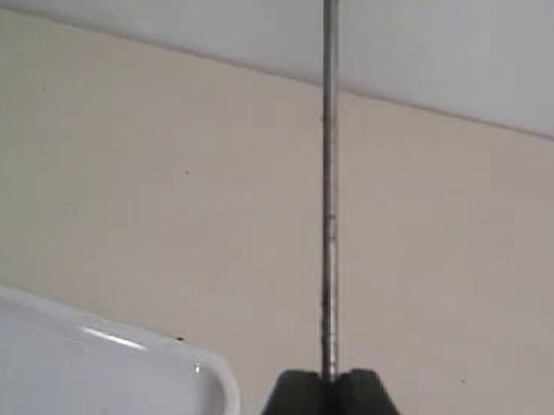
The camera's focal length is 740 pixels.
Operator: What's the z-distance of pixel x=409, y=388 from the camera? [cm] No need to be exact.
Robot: Approximately 33 cm.
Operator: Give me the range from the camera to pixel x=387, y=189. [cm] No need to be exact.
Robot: Approximately 40 cm.
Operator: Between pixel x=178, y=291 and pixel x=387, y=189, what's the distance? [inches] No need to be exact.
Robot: Approximately 5 in.
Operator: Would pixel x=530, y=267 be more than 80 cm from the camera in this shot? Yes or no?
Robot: No.
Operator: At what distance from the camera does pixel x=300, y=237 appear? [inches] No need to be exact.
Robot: Approximately 15 in.
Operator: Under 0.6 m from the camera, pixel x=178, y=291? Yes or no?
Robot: Yes.
